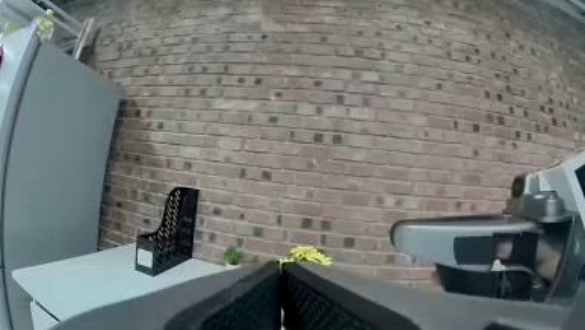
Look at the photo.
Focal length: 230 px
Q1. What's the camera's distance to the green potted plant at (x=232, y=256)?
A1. 83.0 cm

